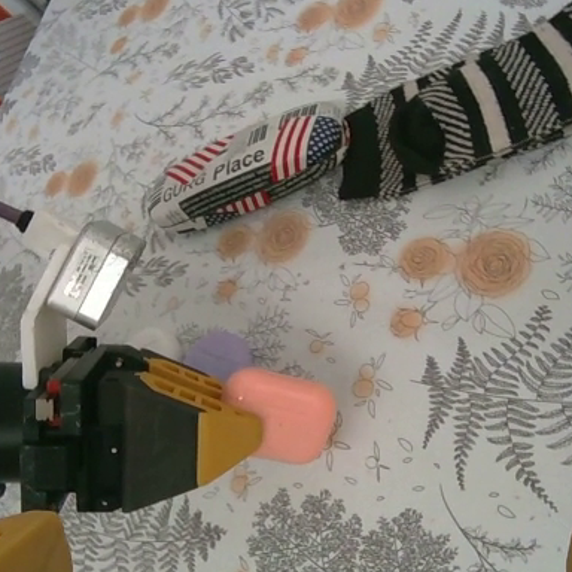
far object the rounded fabric pouch at (248, 166) vs the knitted sock at (493, 96)	The rounded fabric pouch.
the rounded fabric pouch at (248, 166) measured length	160 millimetres.
